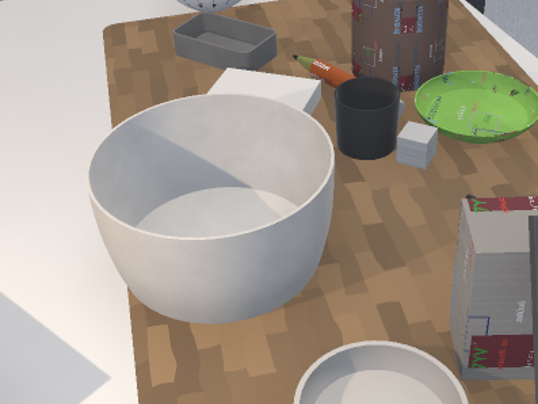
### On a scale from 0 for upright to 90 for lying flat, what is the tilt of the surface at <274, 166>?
10 deg

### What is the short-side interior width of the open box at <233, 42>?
4.5 cm

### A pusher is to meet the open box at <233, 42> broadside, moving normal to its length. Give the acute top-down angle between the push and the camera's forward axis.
35 deg

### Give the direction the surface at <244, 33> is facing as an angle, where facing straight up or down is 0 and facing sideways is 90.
90 deg

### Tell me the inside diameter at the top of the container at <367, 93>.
4.4 cm

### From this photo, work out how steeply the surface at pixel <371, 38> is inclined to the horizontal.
90 deg

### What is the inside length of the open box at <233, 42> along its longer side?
8.1 cm

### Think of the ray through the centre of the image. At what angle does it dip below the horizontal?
39 deg

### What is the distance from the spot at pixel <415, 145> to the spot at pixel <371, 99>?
5.9 cm

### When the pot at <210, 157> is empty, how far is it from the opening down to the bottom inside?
7.0 cm

